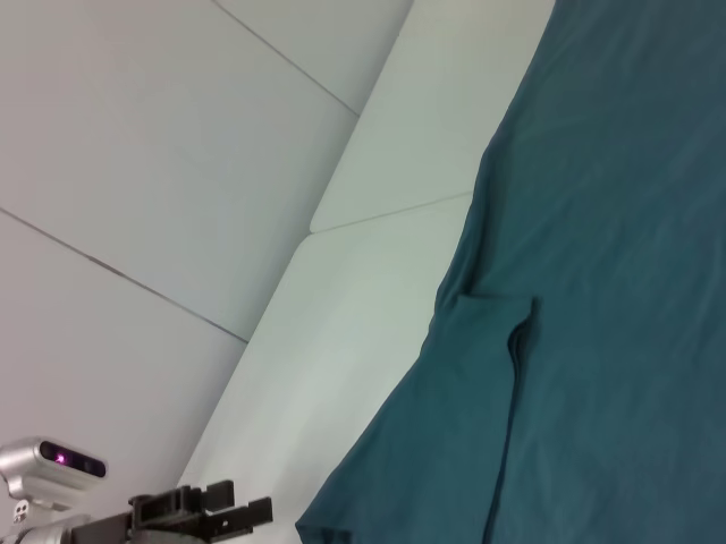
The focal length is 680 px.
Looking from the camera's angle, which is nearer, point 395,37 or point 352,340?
point 352,340

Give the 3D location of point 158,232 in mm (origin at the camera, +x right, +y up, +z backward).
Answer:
(-275, 54, -896)

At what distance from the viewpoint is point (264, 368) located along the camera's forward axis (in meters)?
0.837

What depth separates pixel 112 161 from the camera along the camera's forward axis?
0.866m

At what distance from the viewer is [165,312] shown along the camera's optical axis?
0.903 m

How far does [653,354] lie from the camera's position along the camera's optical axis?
0.398 meters

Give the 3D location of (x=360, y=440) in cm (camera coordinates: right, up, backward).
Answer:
(-0.8, -14.0, -58.0)

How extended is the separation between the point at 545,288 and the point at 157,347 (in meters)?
0.575

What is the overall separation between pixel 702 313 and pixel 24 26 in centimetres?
79.6

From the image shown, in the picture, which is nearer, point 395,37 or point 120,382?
point 120,382

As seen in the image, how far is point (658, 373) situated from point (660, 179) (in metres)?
0.145

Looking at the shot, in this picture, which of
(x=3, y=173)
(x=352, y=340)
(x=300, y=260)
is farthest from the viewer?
(x=300, y=260)

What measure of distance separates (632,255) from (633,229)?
22 millimetres

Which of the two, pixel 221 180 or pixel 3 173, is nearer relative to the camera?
pixel 3 173

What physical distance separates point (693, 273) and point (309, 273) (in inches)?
21.43

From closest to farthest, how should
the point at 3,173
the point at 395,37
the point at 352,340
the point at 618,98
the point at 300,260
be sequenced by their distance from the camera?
the point at 618,98, the point at 352,340, the point at 3,173, the point at 300,260, the point at 395,37

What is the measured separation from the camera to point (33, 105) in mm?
820

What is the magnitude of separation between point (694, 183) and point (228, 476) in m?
0.561

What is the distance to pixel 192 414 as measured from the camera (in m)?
0.923

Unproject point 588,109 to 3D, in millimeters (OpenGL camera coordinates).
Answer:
(180, 137, -573)

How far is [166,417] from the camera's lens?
90.6cm

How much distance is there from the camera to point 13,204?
81.0cm

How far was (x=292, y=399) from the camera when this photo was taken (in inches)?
28.93
